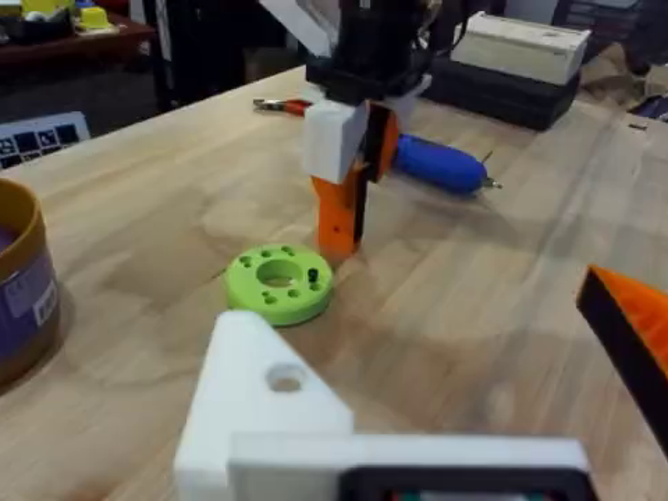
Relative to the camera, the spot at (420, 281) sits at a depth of 453 mm.
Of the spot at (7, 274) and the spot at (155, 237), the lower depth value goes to the spot at (7, 274).
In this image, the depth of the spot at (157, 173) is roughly 595 mm.
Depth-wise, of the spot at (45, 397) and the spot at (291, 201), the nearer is the spot at (45, 397).
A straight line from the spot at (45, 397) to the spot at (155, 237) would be 189 mm long.
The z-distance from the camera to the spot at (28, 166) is 593 mm.
